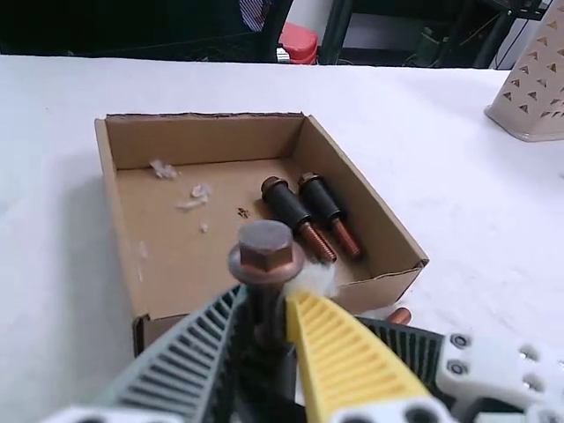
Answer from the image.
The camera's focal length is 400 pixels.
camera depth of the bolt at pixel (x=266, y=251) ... 0.11 m
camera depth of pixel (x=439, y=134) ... 0.47 m
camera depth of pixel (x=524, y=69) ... 0.51 m
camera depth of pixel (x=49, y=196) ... 0.30 m
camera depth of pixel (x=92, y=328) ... 0.23 m
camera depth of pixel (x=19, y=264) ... 0.25 m
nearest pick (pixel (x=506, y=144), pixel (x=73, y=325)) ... pixel (x=73, y=325)
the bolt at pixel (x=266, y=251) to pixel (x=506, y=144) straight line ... 0.46 m
